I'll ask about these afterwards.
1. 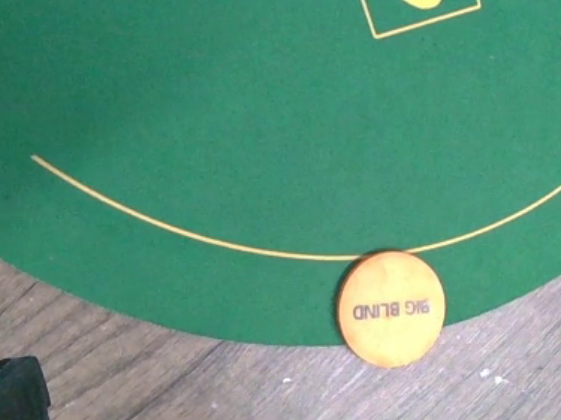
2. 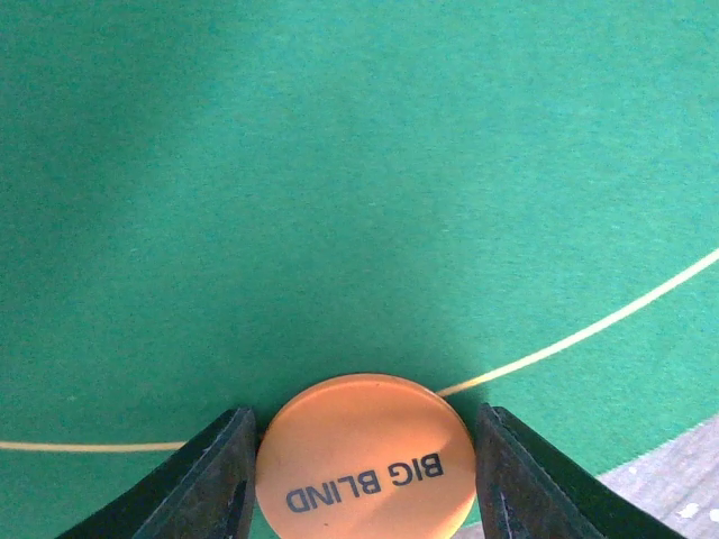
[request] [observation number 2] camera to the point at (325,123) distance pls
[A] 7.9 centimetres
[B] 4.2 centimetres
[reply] [A]
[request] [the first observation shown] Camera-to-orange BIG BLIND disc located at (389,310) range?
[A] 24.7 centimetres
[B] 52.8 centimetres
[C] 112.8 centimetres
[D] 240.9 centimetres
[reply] [A]
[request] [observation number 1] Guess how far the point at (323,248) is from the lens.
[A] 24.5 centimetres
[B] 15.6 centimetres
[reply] [A]
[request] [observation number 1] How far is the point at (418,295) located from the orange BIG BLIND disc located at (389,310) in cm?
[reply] 1.4 centimetres.
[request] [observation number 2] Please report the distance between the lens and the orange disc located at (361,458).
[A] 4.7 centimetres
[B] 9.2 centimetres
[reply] [B]
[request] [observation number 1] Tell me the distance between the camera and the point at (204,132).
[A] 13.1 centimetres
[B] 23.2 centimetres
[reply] [B]
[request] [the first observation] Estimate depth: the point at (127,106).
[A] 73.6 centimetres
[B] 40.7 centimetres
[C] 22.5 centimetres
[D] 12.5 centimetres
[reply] [C]
